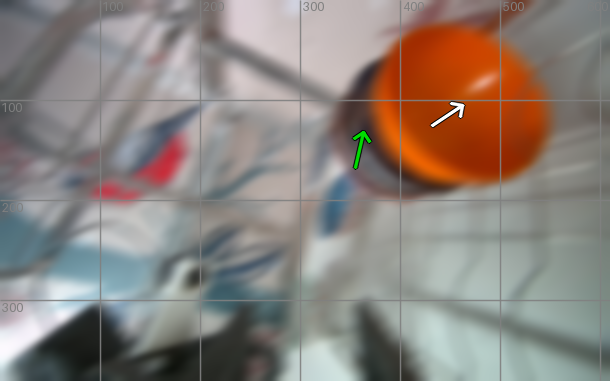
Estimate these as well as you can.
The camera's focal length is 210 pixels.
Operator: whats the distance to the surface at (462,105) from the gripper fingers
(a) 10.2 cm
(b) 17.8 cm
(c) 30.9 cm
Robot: (b) 17.8 cm
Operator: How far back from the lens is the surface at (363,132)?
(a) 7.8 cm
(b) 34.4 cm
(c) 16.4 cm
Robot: (c) 16.4 cm
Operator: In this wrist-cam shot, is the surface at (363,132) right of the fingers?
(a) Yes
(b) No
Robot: (a) Yes
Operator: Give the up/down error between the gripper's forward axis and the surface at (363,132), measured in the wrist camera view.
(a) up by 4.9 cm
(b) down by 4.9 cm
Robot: (a) up by 4.9 cm
